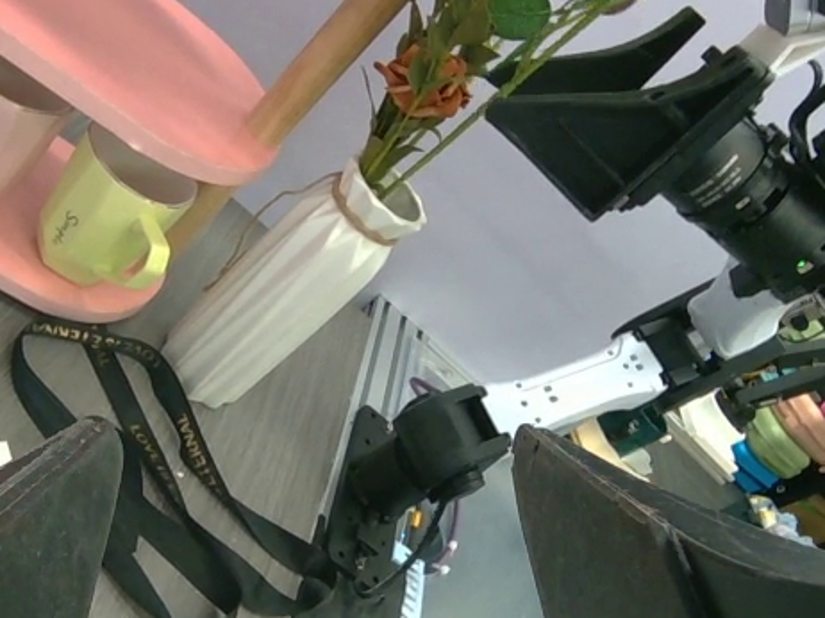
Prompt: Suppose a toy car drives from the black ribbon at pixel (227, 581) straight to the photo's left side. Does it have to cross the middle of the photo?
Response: no

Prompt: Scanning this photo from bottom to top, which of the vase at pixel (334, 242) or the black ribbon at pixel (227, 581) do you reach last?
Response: the vase

